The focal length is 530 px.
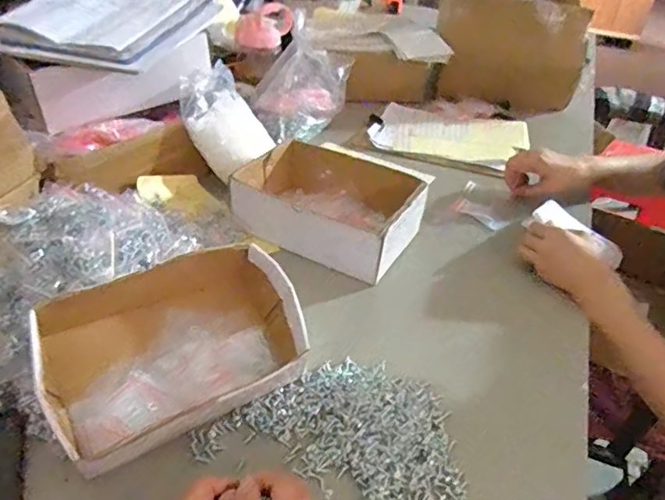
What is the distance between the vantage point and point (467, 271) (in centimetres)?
77.3

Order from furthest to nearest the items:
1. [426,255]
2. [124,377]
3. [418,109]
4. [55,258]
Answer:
1. [418,109]
2. [426,255]
3. [55,258]
4. [124,377]

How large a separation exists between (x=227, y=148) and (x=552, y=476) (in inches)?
26.30

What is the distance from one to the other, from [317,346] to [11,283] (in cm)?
35.3

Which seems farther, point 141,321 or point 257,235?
point 257,235

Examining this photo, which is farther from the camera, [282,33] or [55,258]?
[282,33]

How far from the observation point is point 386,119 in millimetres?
1207

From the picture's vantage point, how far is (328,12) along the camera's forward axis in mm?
1458

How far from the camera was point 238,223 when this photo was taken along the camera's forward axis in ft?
2.692

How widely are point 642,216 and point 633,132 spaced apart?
5.084 ft

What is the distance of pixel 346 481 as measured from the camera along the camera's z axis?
1.656 ft

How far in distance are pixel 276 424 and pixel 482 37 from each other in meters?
1.109

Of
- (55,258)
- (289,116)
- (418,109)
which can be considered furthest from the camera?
(418,109)

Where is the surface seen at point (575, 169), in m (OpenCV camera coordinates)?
(0.410, -0.135, 0.902)

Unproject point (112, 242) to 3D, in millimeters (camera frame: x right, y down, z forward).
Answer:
(-266, -9, 646)

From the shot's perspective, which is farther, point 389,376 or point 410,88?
point 410,88

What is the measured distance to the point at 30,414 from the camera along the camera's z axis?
1.785 feet

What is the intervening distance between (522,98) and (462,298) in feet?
2.601

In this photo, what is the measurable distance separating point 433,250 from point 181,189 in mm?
433

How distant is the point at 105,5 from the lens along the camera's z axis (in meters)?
0.952

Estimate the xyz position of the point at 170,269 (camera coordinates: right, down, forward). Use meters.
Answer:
(-0.179, 0.022, 0.591)

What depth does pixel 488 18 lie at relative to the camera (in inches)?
50.58

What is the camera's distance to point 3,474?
506mm
